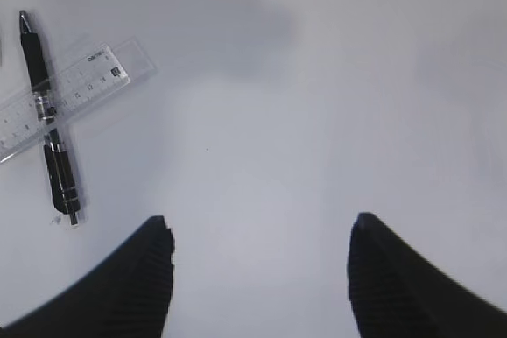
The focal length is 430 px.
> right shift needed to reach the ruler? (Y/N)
N
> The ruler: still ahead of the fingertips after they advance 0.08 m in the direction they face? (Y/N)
Y
